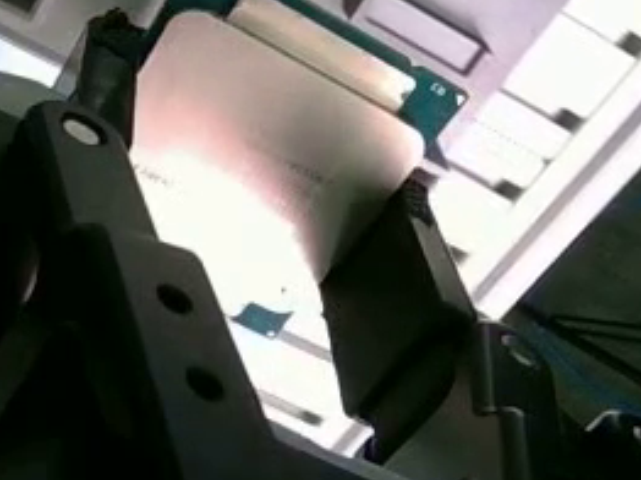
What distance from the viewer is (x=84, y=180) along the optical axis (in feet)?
0.329

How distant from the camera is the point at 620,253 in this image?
1.512 metres

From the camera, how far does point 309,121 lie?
6.15 inches

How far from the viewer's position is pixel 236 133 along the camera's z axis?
6.06 inches

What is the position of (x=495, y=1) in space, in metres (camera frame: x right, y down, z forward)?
(0.067, -0.093, 0.392)

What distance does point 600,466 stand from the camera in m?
0.114

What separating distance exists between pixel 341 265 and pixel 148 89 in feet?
0.139

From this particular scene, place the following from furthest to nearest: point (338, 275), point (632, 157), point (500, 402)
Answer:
point (632, 157) > point (338, 275) > point (500, 402)

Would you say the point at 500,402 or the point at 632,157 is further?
the point at 632,157

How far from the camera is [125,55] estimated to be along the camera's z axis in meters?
0.152

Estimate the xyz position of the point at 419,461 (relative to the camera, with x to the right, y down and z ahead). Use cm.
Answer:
(1.1, 2.6, 11.9)

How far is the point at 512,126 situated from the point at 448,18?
0.209 feet

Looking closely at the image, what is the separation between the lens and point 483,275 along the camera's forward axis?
47.4cm

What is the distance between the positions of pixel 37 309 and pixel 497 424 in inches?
1.95

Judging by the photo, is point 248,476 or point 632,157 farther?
point 632,157

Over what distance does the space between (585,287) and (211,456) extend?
152.3 centimetres

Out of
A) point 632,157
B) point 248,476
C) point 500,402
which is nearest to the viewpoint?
point 248,476

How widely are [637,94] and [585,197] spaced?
5.1 centimetres

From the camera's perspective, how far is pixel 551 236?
1.526ft

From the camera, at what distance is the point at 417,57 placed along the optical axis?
0.393 metres

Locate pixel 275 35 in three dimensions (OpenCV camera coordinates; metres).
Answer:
(-0.008, -0.034, 0.160)

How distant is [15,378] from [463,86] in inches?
13.10
